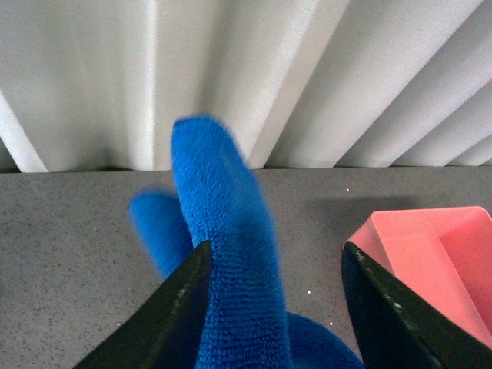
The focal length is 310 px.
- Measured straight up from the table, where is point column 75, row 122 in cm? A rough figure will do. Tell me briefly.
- It's 9cm up.
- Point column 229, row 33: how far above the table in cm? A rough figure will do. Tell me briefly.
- Its height is 24cm.
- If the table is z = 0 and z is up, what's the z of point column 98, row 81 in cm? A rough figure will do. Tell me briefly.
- Its height is 15cm.
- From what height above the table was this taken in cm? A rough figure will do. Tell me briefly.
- It's 43cm up.
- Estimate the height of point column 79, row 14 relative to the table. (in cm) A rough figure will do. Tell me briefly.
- It's 24cm up.
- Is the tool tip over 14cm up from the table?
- Yes.
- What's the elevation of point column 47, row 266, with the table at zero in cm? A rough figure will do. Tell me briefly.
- Its height is 0cm.
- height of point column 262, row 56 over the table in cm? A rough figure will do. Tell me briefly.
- It's 23cm up.
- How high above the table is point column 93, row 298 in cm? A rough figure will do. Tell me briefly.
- Its height is 0cm.
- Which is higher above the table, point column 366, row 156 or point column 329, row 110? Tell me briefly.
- Point column 329, row 110 is higher.
